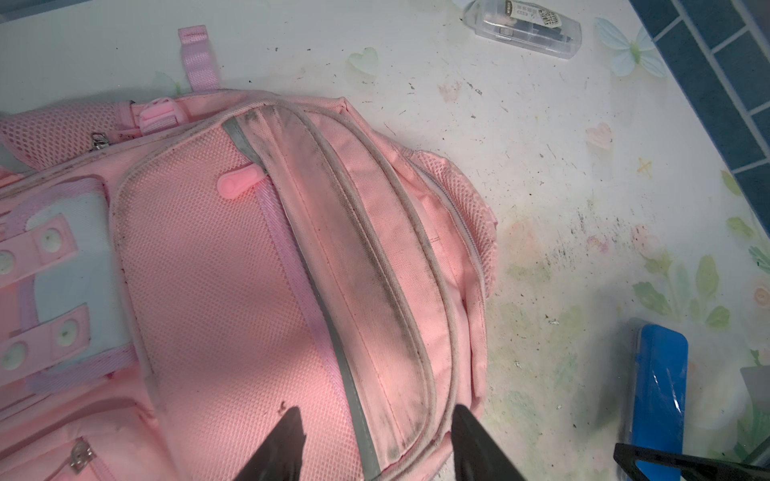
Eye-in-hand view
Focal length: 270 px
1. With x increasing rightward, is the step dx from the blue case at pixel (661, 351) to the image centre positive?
No
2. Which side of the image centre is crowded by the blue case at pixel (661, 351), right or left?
Right
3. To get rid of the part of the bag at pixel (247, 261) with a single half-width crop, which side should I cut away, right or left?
Left
